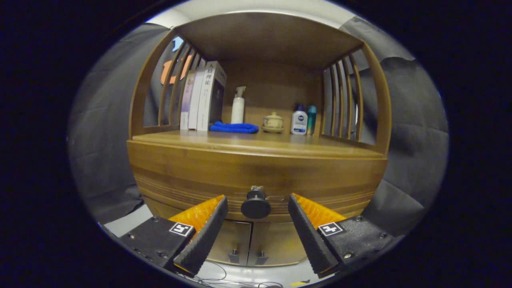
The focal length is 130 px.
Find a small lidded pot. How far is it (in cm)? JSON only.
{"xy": [273, 121], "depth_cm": 44.9}
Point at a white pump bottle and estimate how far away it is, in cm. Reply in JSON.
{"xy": [239, 105], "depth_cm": 46.8}
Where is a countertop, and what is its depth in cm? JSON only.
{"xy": [256, 145], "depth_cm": 20.2}
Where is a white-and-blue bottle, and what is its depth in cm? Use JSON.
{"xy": [299, 120], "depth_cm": 48.2}
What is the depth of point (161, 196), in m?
0.18
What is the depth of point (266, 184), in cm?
18.4
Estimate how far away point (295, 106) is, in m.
0.51
